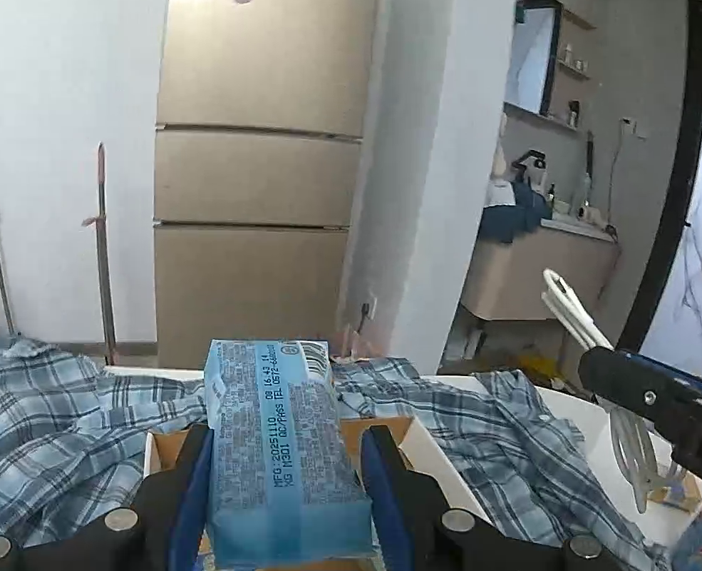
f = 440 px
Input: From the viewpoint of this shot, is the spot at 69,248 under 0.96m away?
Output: no
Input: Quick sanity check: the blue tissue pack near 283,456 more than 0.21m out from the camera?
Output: no
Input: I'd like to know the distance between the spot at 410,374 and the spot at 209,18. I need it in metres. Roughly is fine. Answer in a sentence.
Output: Between the spot at 410,374 and the spot at 209,18, the distance is 0.9m.
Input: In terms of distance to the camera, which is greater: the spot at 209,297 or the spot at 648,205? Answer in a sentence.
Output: Measured from the camera, the farther of the spot at 209,297 and the spot at 648,205 is the spot at 648,205.
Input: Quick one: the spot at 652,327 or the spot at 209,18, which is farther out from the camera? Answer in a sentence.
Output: From the camera's viewpoint, the farther of the spot at 209,18 and the spot at 652,327 is the spot at 652,327.
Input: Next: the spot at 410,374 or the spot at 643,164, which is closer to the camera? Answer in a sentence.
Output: When the spot at 410,374 and the spot at 643,164 are compared by distance to the camera, the closer is the spot at 410,374.
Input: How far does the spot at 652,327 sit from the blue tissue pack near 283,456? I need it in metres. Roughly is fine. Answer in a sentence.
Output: The vector from the blue tissue pack near 283,456 to the spot at 652,327 has a length of 2.1m.
